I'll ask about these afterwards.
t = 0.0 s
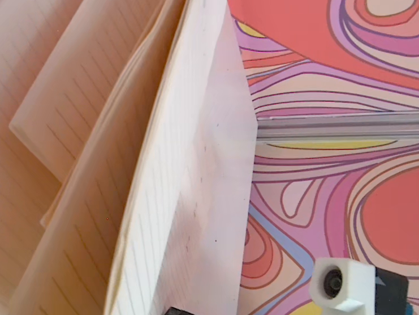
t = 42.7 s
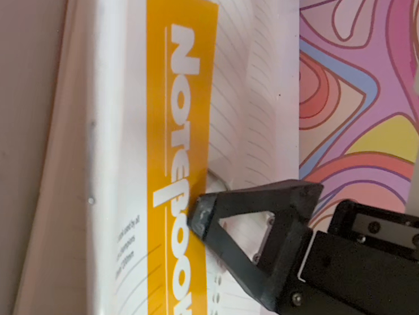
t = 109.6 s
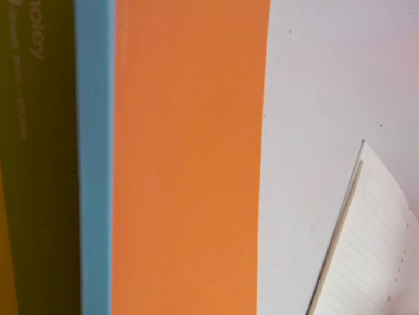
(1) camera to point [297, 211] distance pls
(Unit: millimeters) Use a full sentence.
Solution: In camera coordinates, point [297, 211] has a depth of 271 mm.
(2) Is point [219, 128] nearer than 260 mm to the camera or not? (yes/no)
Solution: Yes
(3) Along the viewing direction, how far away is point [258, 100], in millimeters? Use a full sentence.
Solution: The z-distance from the camera to point [258, 100] is 193 mm.
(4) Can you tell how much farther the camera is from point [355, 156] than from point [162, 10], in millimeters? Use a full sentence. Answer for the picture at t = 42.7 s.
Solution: The front-to-back separation from point [162, 10] back to point [355, 156] is 599 mm.
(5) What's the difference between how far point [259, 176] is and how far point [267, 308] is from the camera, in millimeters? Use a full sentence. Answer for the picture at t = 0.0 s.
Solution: From the viewpoint, point [259, 176] is farther than point [267, 308] by approximately 111 mm.
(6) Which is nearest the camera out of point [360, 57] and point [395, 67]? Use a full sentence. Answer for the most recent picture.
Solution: Of the two, point [360, 57] and point [395, 67], the one nearest the camera is point [360, 57].
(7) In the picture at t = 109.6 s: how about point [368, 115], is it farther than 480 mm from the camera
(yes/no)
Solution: No
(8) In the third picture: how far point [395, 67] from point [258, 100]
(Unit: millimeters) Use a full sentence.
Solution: Point [395, 67] and point [258, 100] are 224 mm apart.
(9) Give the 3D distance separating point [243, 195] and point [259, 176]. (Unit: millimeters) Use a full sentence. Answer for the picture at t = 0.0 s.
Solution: The 3D distance between point [243, 195] and point [259, 176] comes to 157 mm.
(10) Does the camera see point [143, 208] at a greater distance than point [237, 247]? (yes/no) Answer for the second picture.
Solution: No
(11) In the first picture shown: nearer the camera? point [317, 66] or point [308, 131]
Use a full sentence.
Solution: Of the two, point [317, 66] and point [308, 131], the one nearest the camera is point [317, 66].
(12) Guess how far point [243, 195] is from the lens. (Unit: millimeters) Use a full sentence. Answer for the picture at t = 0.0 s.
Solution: Point [243, 195] lies at roughly 674 mm from the camera.
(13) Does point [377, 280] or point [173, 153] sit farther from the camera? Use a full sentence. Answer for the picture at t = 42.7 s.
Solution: Checking point [377, 280] against point [173, 153], the farther from the camera turns out to be point [377, 280].
